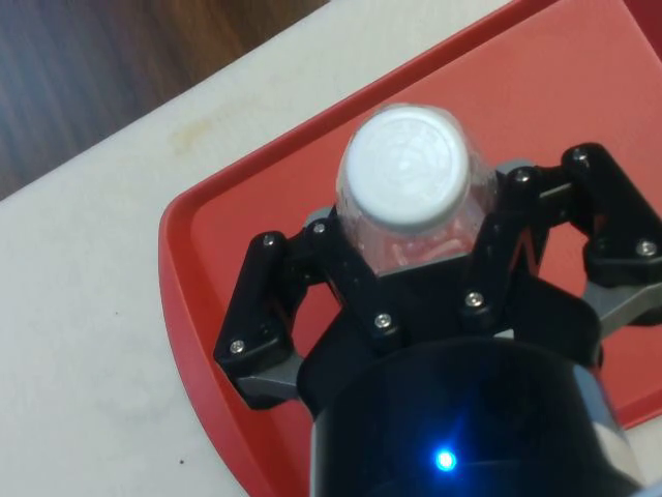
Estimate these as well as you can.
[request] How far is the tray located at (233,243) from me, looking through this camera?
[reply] 443 millimeters
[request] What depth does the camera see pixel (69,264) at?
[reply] 472 millimeters
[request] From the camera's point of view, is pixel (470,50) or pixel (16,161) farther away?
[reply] pixel (16,161)
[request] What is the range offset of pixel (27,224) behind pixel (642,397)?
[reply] 110 millimeters
